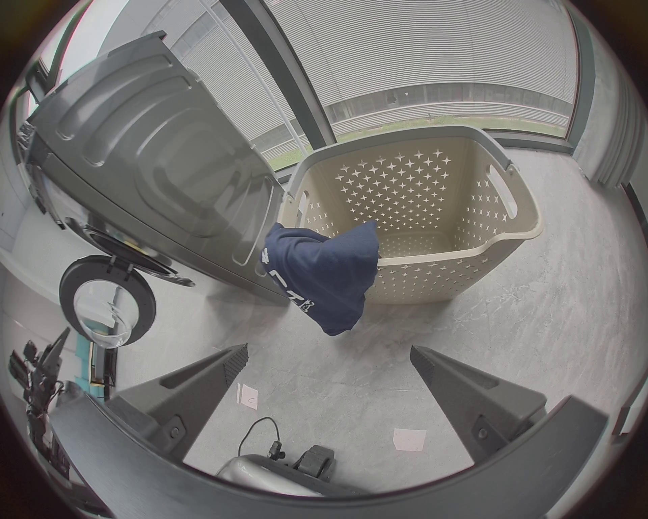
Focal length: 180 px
estimated depth of the spot at pixel [283, 400]: 464 millimeters
depth of the garment at [324, 274]: 212 millimeters
the spot at pixel [460, 121] depth from viewpoint: 547 millimeters
direct distance the spot at pixel [361, 276]–the garment at [324, 274]: 46 millimeters
measured distance the spot at pixel [260, 180] to the spot at pixel [178, 319]: 1028 millimeters
the spot at pixel [191, 270] z-depth: 309 millimeters
